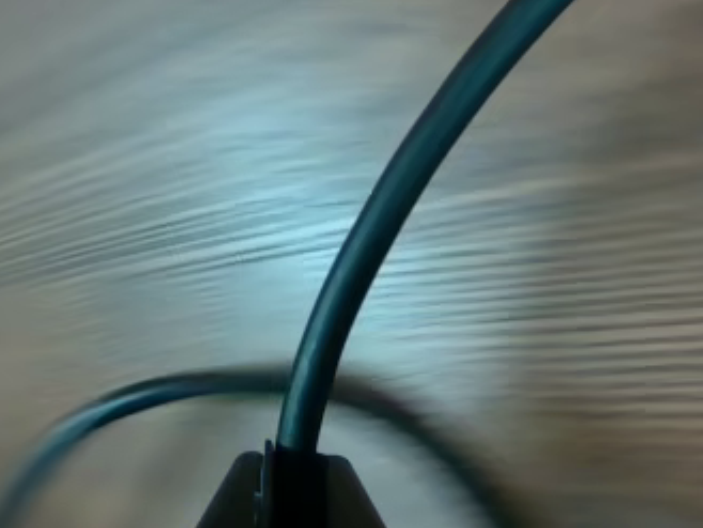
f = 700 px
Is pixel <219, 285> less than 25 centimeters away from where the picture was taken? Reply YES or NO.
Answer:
YES.
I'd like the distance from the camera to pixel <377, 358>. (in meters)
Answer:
0.131
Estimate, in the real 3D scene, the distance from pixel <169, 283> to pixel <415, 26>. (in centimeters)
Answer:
7.8
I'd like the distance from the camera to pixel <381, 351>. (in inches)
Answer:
5.1
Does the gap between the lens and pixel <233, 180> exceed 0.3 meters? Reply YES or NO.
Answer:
NO.
